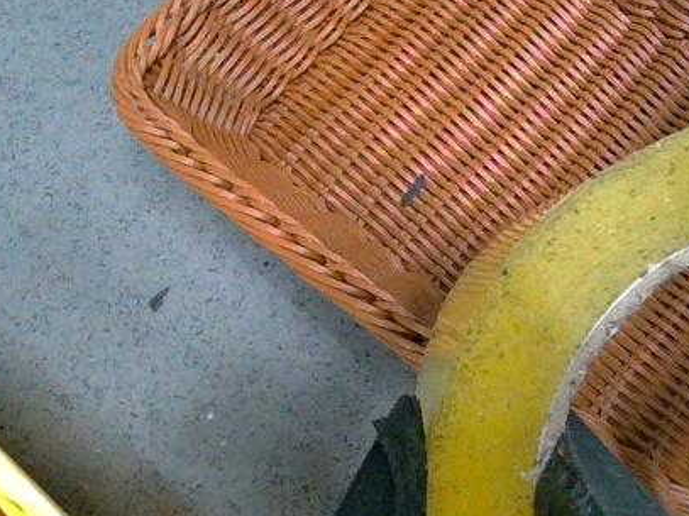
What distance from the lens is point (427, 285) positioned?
0.283 meters

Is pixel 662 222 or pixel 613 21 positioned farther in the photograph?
pixel 613 21

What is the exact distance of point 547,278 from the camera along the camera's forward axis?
0.084m

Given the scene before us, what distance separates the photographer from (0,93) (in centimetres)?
37.3

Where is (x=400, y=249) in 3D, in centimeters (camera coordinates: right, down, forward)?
(2.5, -0.3, 29.5)

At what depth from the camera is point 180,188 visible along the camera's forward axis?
1.100 feet

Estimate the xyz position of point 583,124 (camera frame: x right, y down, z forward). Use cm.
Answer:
(10.8, -6.1, 30.1)

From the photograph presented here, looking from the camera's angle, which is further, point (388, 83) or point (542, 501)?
point (388, 83)

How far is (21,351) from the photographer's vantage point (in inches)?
12.39

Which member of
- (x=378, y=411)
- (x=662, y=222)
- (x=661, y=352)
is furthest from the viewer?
(x=378, y=411)

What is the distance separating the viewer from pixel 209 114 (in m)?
0.304

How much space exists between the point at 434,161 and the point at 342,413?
0.119m

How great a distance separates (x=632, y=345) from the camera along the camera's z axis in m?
0.258

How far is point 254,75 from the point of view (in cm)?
32.3

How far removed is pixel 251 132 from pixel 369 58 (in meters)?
0.068

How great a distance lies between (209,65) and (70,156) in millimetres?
96

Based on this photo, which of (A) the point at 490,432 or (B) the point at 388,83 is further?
(B) the point at 388,83

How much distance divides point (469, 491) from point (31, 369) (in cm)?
27.5

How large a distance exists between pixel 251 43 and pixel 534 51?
0.430 ft

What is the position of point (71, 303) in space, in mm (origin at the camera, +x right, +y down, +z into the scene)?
(-123, 21, 320)

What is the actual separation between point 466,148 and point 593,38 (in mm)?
83

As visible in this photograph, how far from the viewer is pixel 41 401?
0.997 feet

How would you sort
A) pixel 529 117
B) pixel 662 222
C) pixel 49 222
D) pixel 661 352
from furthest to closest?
pixel 49 222, pixel 529 117, pixel 661 352, pixel 662 222
